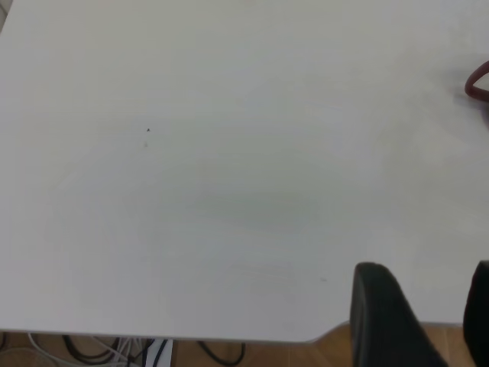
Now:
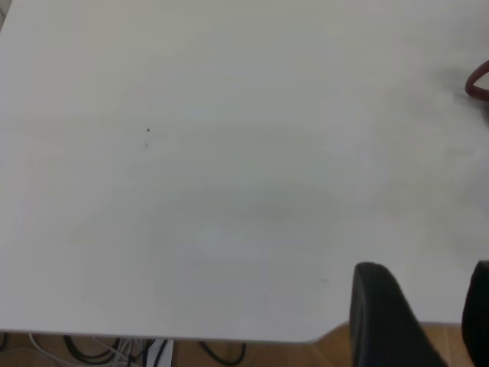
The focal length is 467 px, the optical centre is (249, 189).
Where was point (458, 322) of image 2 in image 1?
[459, 322]
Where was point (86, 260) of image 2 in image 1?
[85, 259]
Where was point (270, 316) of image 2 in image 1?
[268, 316]
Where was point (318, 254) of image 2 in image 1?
[317, 254]
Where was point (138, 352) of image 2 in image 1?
[137, 353]
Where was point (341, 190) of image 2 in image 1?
[340, 190]
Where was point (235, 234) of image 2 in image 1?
[234, 234]
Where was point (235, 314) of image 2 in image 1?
[234, 314]
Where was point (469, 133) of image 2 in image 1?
[469, 133]
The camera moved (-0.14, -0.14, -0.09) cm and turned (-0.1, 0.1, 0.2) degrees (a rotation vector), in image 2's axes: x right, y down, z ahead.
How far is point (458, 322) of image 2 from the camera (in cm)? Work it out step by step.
In image 1: (459, 322)
Lens distortion: small
With the camera's turn undone = (459, 322) rotated by (0.1, -0.1, -0.2) degrees = (458, 320)
Disparity in y = 320 − 322 = -2 px, too small to triangulate
Depth ≈ 45.3 cm
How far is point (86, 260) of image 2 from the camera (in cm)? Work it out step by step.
In image 1: (85, 259)
Lens distortion: small
With the camera's turn undone = (85, 259) rotated by (0.1, -0.1, -0.2) degrees = (84, 259)
Disparity in x = 84 − 86 = -2 px, too small to triangulate
Depth ≈ 48.7 cm
